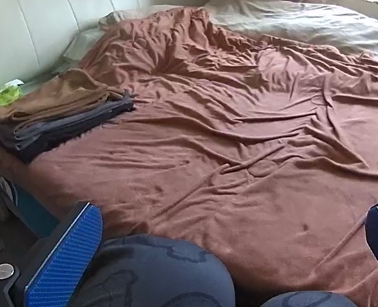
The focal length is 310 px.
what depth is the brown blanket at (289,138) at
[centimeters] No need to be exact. 60
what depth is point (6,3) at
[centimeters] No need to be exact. 94
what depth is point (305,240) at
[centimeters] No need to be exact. 37
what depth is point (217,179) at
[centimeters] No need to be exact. 51
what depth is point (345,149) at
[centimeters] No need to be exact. 53
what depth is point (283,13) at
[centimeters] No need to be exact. 143
